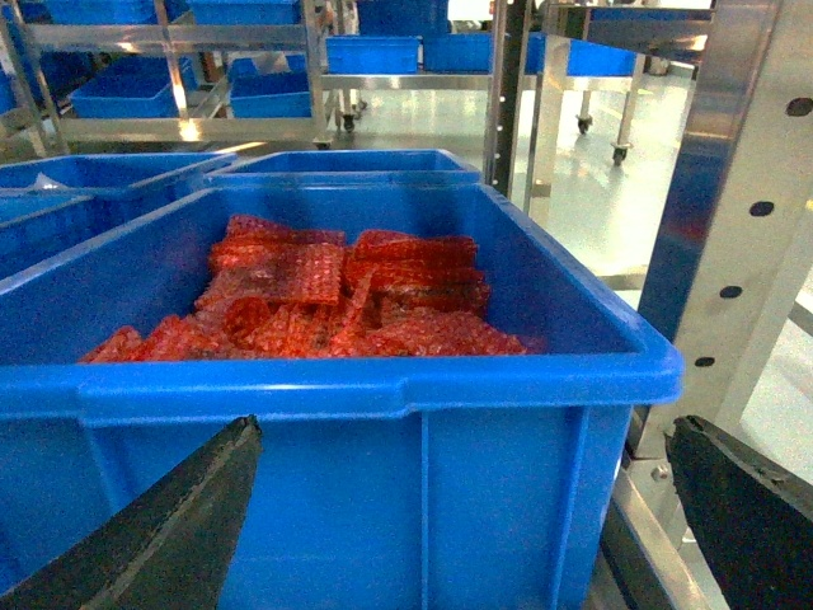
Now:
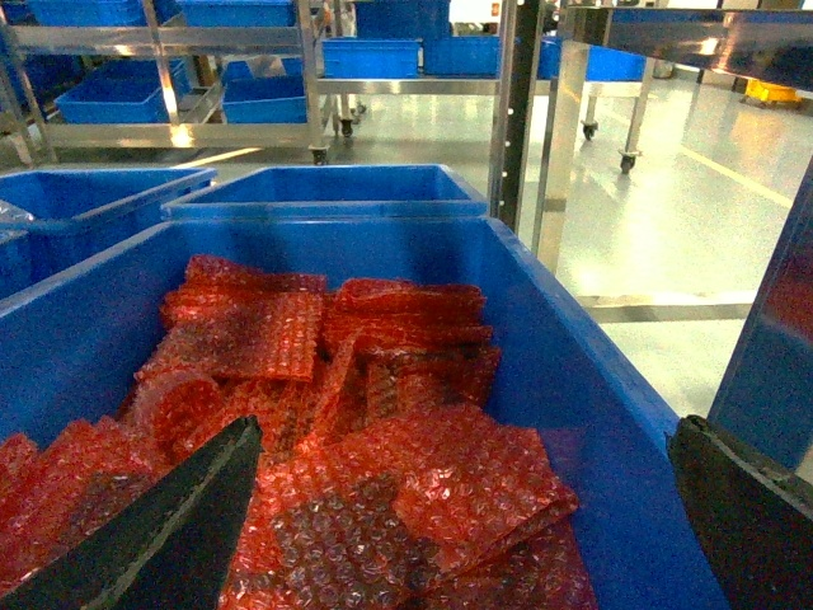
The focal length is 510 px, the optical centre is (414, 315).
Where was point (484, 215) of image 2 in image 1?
[479, 182]
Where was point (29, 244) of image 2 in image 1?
[94, 206]
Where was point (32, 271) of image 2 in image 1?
[94, 229]
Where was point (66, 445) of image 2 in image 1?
[164, 331]
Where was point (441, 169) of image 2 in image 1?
[440, 152]
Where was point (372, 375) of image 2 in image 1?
[386, 305]
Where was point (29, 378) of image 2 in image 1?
[128, 289]
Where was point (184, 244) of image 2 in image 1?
[224, 206]
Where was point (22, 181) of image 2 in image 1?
[60, 164]
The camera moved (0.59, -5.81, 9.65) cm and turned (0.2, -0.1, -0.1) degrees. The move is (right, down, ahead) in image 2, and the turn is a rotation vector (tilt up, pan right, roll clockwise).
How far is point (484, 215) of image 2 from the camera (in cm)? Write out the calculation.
In image 1: (479, 182)
Lens distortion: small
Without the rotation = (479, 182) rotated by (-0.2, 0.1, 0.1) degrees = (480, 184)
Disparity in y = 184 - 215 = -31 px
Pixels from centre = 184 - 315 = -131 px
Depth = (focal length · move down - pixels from centre · move ahead) / disparity = (510 · (-5.81) - (-131) · 9.65) / (-31) = (-2963.1 - (-1264.15)) / (-31) = -1698.95 / (-31) = 54.8 cm
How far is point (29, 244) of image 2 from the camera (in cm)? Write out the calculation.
In image 1: (94, 206)
Lens distortion: small
Without the rotation = (94, 206) rotated by (-0.2, 0.1, 0.1) degrees = (96, 207)
Disparity in x = 96 - 29 = 67 px
Pixels from centre = 96 - 414 = -318 px
Depth = (focal length · move right - pixels from centre · move ahead) / disparity = (510 · 0.59 - (-318) · 9.65) / 67 = (300.9 - (-3068.7)) / 67 = 3369.6 / 67 = 50.3 cm
